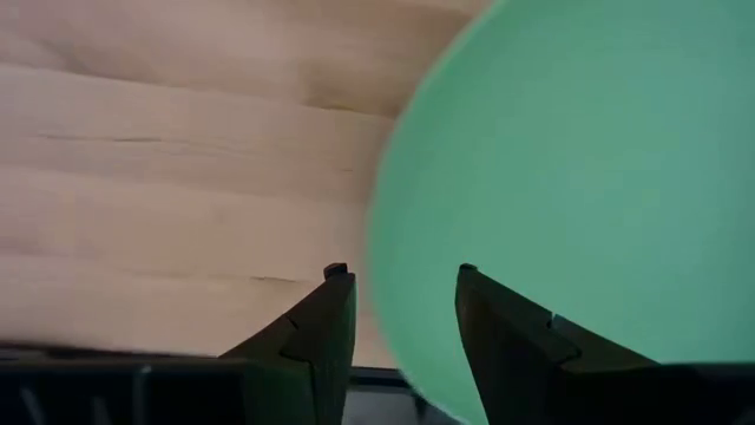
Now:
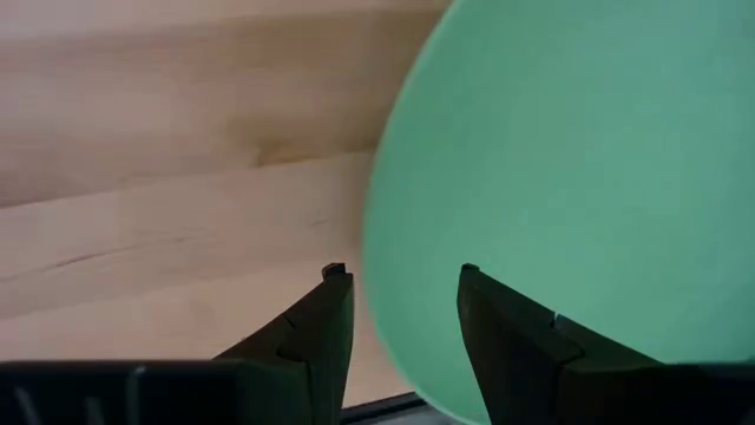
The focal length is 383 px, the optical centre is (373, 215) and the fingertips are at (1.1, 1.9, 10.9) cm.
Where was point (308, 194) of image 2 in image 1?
[342, 142]
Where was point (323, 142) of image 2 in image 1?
[365, 100]
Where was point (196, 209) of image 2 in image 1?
[246, 127]
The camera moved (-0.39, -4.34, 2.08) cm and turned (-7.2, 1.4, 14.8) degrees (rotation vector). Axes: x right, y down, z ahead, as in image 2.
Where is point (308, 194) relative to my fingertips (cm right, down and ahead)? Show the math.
Match in image 1: (342, 142)
Lens distortion: small
Corrected for the turn = (342, 142) rotated by (7.2, -1.4, -14.8) degrees = (307, 103)
Shift in y = 103 - 194 = -91 px
Pixels from centre = 103 - 215 = -112 px
Depth = (focal length * move down - pixels from centre * move ahead) / shift = (383 * (-4.34) - (-112) * 2.08) / (-91) = (-1662.22 - (-232.96)) / (-91) = -1429.26 / (-91) = 15.7 cm
Right of the camera = (x - centre x) * depth / focal length = (308 - 373) * 15.7 / 383 = -2.7 cm
Down from the camera = (y - centre y) * depth / focal length = (194 - 215) * 15.7 / 383 = -0.9 cm
From the fingertips = (right, down, depth) - fingertips = (-2.7, -0.9, 15.7) - (1.1, 1.9, 10.9) = (-3.8, -2.8, 4.8) cm
If I closed now, would that point be between the fingertips? no
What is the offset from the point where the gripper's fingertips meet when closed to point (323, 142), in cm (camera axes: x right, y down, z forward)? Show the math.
Match in image 1: (365, 100)
Lens distortion: small
Corrected for the turn = (365, 100) rotated by (7.2, -1.4, -14.8) degrees = (318, 53)
Shift in y = 53 - 142 = -89 px
Pixels from centre = 53 - 215 = -162 px
Depth = (focal length * move down - pixels from centre * move ahead) / shift = (383 * (-4.34) - (-162) * 2.08) / (-89) = (-1662.22 - (-336.96)) / (-89) = -1325.26 / (-89) = 14.9 cm
Right of the camera = (x - centre x) * depth / focal length = (323 - 373) * 14.9 / 383 = -1.9 cm
Down from the camera = (y - centre y) * depth / focal length = (142 - 215) * 14.9 / 383 = -2.8 cm
From the fingertips = (right, down, depth) - fingertips = (-1.9, -2.8, 14.9) - (1.1, 1.9, 10.9) = (-3.0, -4.7, 4.0) cm
If I closed now, would that point be between the fingertips? no
